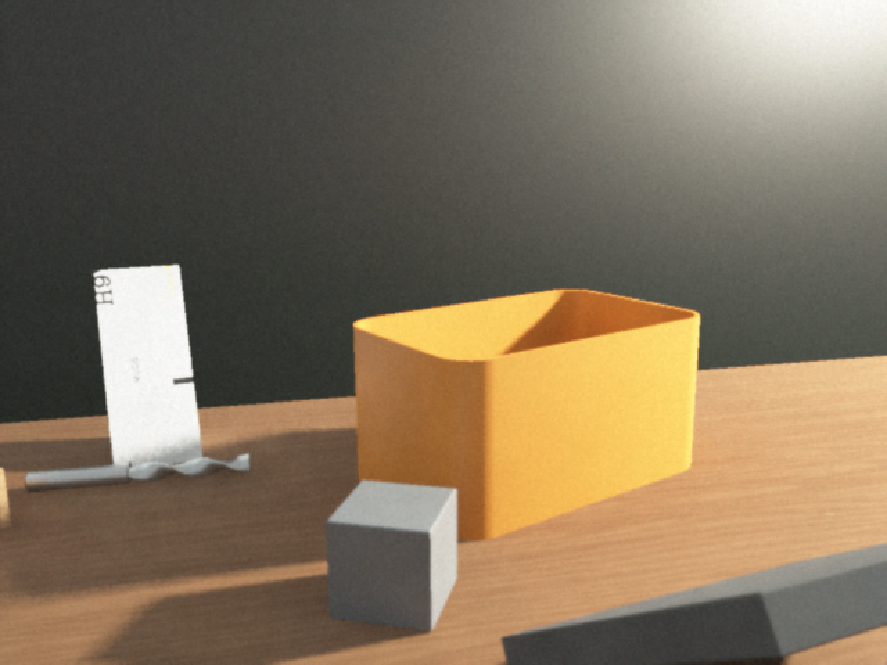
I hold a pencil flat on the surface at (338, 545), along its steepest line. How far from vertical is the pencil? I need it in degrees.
0
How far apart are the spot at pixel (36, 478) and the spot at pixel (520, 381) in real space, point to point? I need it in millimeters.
256
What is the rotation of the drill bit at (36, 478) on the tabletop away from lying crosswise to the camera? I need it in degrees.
12
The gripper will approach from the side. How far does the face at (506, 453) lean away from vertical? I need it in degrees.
0
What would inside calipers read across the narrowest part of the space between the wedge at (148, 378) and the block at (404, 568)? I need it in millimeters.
164
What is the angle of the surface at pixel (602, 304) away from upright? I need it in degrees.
0
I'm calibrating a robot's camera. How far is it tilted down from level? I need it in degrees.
13
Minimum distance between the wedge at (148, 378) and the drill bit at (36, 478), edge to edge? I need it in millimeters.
12
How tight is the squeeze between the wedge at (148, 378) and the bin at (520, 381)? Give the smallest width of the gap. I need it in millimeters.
95
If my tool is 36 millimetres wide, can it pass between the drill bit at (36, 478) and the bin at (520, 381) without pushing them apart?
Yep
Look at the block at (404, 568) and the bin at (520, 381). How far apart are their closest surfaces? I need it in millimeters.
34
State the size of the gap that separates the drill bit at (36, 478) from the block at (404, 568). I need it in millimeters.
127
